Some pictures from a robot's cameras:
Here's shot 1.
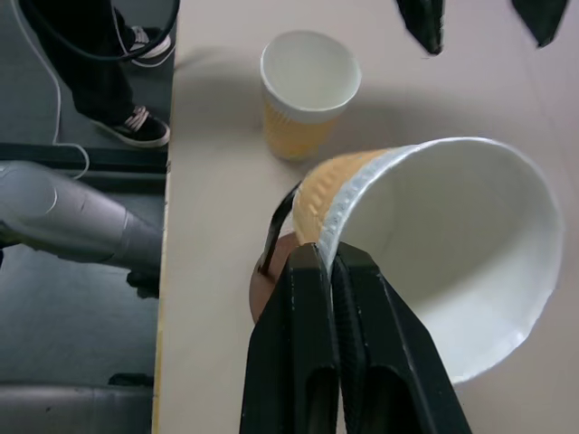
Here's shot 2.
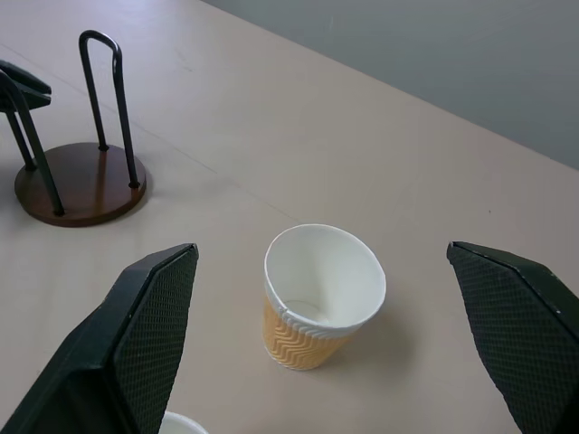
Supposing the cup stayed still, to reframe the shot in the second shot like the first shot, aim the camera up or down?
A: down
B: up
A: down
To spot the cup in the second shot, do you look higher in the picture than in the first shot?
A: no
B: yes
A: no
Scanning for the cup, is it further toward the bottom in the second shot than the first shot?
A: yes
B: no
A: yes
